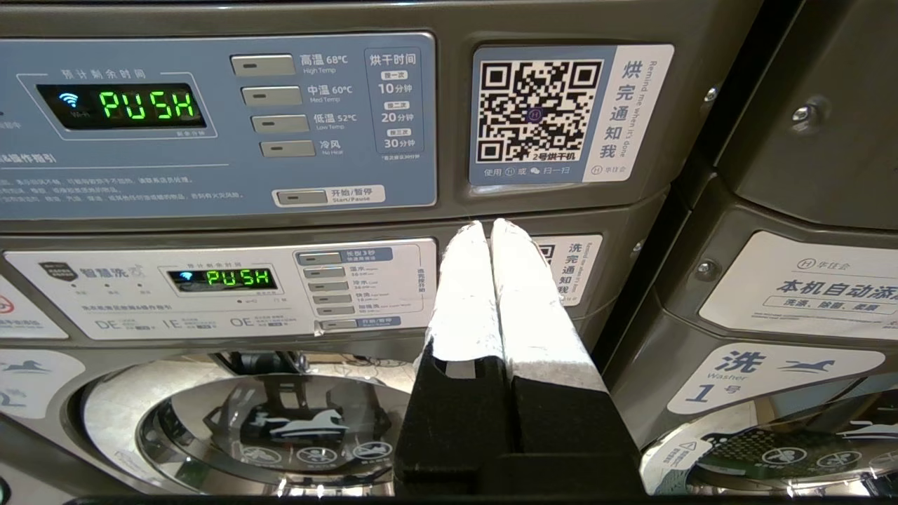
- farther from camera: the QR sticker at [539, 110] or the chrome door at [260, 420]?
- the chrome door
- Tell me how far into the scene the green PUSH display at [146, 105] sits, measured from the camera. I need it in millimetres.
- about 216 millimetres
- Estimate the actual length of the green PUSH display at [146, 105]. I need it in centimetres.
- about 6.8 centimetres
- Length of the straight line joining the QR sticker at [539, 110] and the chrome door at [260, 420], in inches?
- about 19.1 inches
